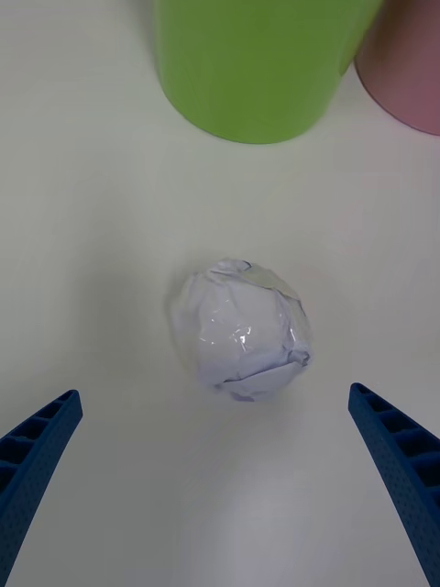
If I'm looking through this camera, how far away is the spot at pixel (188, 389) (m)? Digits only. 0.209
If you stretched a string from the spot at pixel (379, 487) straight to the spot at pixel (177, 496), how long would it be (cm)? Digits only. 11.4
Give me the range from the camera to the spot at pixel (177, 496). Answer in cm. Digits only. 18.7
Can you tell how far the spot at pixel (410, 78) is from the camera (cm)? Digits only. 28.3
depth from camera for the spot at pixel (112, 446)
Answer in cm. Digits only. 19.2
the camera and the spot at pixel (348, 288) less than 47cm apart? Yes.
